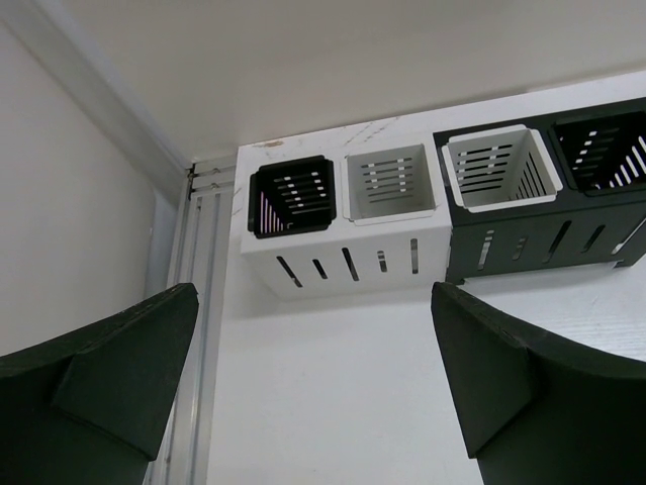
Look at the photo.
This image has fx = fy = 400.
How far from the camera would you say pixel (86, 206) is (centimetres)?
51.2 centimeters.

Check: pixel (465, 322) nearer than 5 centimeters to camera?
No.

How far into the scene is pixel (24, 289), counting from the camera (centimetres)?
39.3 centimeters.

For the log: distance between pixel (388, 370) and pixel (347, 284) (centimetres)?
9.9 centimeters.

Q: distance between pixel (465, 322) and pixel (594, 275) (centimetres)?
37.9 centimeters.

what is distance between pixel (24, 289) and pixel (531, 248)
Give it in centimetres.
49.2 centimeters.

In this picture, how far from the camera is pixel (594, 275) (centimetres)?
40.5 centimeters.

